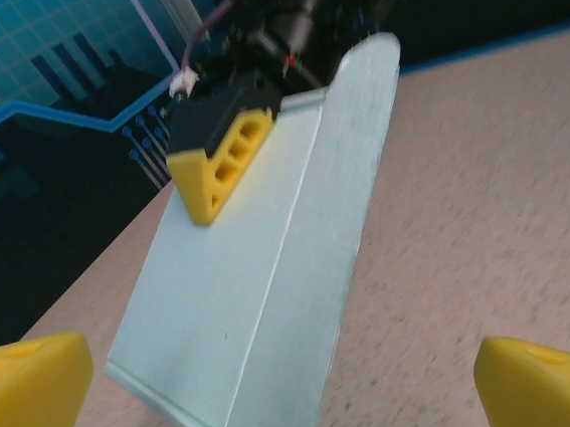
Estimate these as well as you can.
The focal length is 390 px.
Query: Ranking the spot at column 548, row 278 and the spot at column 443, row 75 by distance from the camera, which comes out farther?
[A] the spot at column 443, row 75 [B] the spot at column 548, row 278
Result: A
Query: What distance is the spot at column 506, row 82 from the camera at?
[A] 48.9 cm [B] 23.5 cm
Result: A
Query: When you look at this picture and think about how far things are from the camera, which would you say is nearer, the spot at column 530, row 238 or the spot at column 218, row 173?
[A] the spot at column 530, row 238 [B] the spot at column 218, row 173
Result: B
